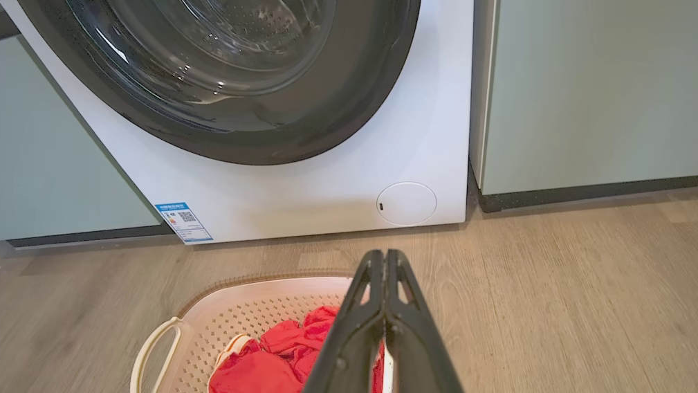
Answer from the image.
The point at column 90, row 302 is how far from the camera? Answer in a sentence.

It's roughly 76 cm from the lens.

Please give distance of the point at column 386, row 147 from the point at column 555, row 227. Answer in a sentence.

The distance is about 39 cm.

what is distance between the point at column 90, row 302 and the point at column 393, row 204
Tell me briefly.

Just about 67 cm.

Work out how far the point at column 499, row 316 is from the camera's viewpoint. Answer in a sentence.

It's about 53 cm away.

Does the point at column 393, row 204 lie beyond 40 cm of the camera?

yes

